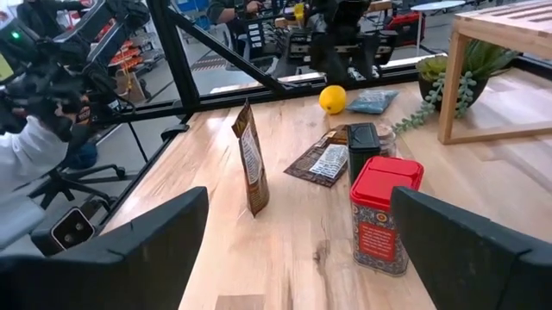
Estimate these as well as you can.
Looking at the surface at (41,251) and the surface at (468,131), the camera sits closer to the surface at (41,251).
The surface at (305,112) sits deeper in the scene than the surface at (109,225), by 20.6 centimetres.
The camera is separated from the surface at (461,131) by 41.6 centimetres.
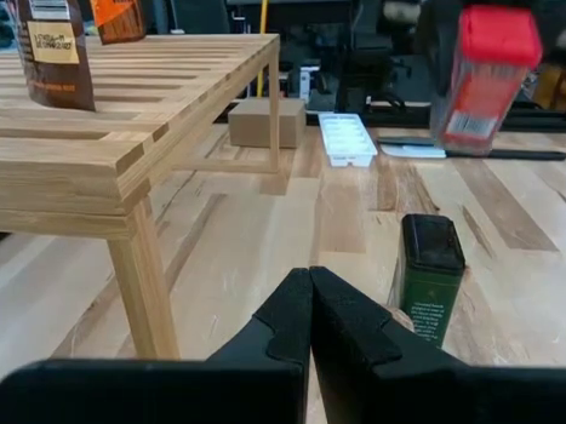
Looking at the surface at (89,328) and the surface at (50,46), the camera sits closer to the surface at (50,46).
The surface at (250,159) sits deeper in the scene than the surface at (102,275), by 23.2 centimetres.
The camera is separated from the surface at (175,104) by 17.2 centimetres.
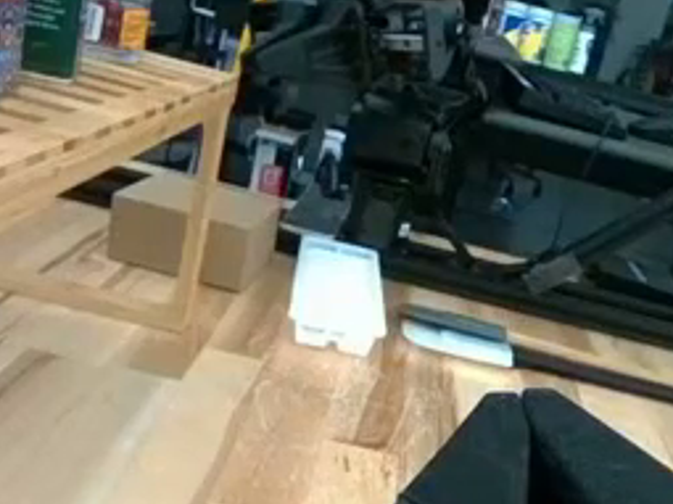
Looking at the surface at (407,225) and the surface at (270,468), the camera sits closer to the surface at (270,468).
The camera is separated from the surface at (275,283) by 69.3 centimetres.
